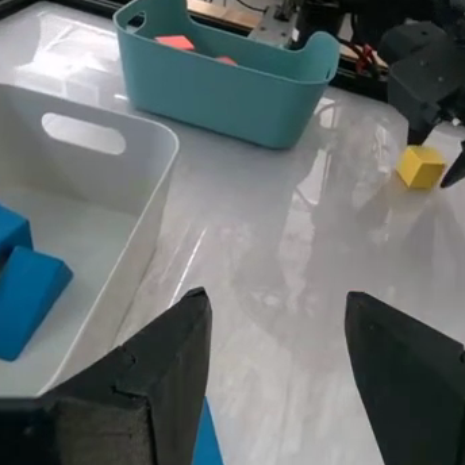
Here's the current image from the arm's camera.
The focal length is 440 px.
**Question:** If the camera were level and pointing due south, would the yellow block located at (421, 161) be toward the east or west? Return JSON.
**Answer:** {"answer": "west"}

**Question:** As seen from the camera, a string stretched from the yellow block located at (421, 161) to the gripper would run in which direction, right or left? Return JSON.
**Answer:** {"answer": "left"}

